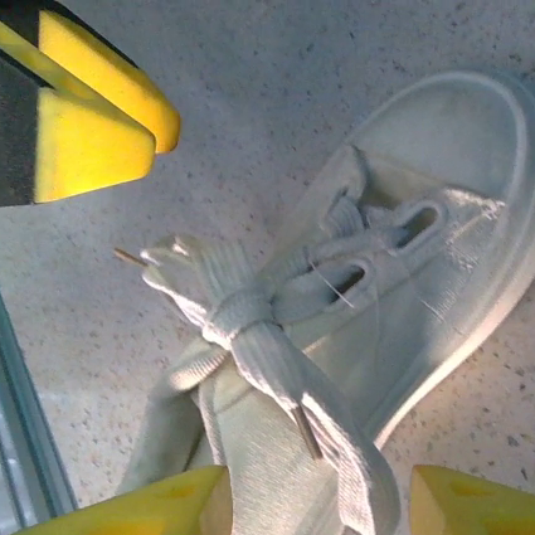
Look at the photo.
With x counting up from the image's left edge, would assigning the shoe's x to the knot by mistake give an x that is too large or too small?
1) too small
2) too large
2

With pixel x growing to the right, is the x of the knot minus the x of the shoe positive or negative?
1) negative
2) positive
1

